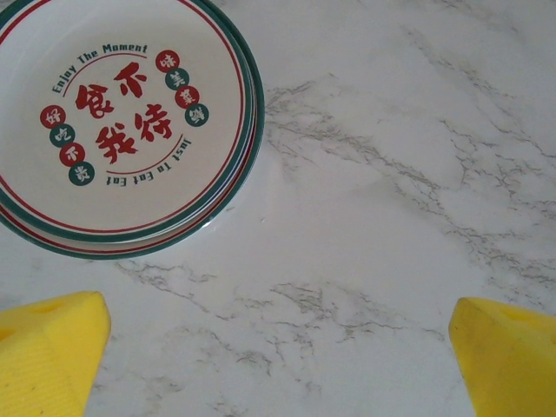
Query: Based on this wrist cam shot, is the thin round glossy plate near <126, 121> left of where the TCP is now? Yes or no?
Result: yes
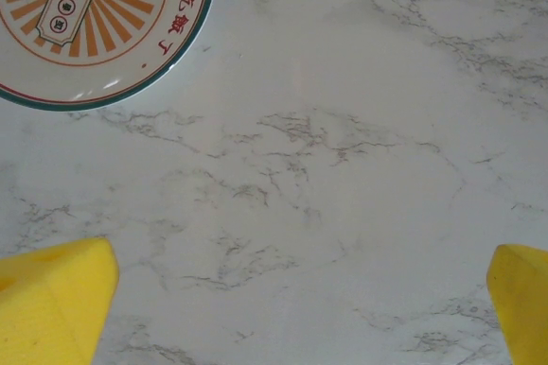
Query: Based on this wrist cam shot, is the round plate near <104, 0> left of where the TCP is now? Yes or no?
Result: yes
